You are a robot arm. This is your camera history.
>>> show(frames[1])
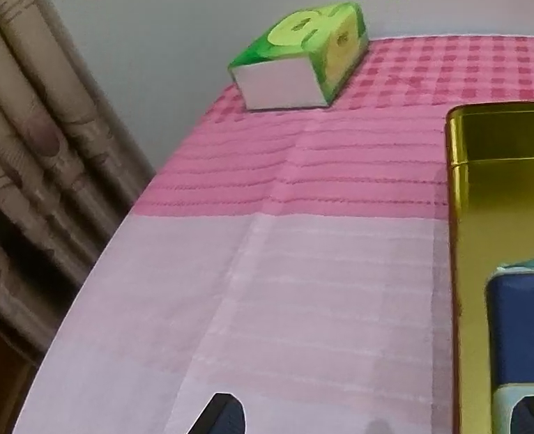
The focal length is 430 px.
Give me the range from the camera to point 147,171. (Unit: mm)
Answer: 870mm
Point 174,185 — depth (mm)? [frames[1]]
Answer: 387mm
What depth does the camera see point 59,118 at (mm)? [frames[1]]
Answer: 712mm
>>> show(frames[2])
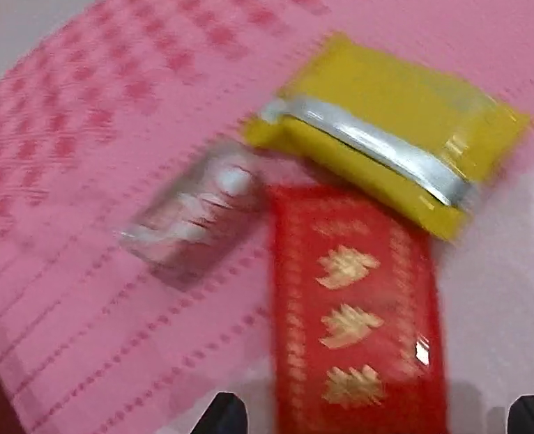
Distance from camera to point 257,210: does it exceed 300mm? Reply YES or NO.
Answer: NO
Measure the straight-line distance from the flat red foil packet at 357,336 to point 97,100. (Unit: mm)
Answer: 186mm
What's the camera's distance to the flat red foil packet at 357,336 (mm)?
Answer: 118mm
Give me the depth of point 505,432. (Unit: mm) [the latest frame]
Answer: 105mm
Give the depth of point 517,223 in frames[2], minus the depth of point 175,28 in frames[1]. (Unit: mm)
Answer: -451mm
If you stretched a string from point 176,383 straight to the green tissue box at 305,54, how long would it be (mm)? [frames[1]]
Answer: 279mm
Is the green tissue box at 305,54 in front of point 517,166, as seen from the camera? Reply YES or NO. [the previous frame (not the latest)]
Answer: NO
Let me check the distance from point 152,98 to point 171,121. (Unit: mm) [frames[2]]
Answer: 24mm
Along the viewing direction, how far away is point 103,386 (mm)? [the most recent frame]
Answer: 147mm
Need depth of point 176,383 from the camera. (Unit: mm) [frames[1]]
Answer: 234mm
